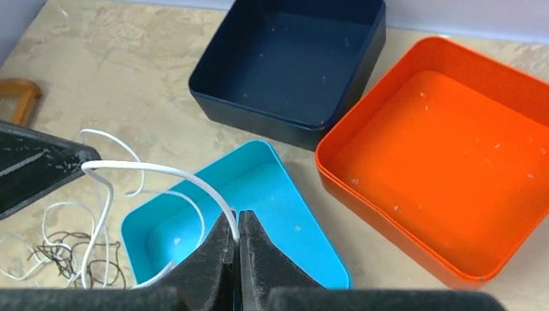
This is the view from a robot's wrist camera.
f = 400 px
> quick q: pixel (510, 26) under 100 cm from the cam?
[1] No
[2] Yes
2
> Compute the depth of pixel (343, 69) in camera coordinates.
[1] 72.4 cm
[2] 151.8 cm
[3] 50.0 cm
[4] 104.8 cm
3
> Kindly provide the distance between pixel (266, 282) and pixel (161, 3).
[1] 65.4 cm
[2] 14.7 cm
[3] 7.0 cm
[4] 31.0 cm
1
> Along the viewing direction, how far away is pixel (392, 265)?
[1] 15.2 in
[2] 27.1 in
1
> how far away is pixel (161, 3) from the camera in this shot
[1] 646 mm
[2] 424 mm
1
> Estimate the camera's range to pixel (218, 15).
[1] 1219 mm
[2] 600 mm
2
